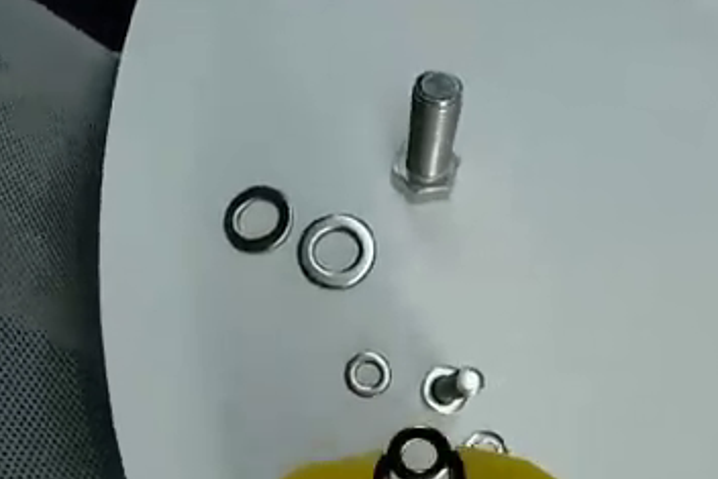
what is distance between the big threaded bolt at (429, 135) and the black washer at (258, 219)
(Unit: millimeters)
96mm
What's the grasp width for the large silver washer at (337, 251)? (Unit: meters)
0.04m
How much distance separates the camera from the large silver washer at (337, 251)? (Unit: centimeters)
20cm
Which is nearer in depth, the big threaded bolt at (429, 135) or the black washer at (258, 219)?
The big threaded bolt
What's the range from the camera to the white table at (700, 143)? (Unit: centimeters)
24cm
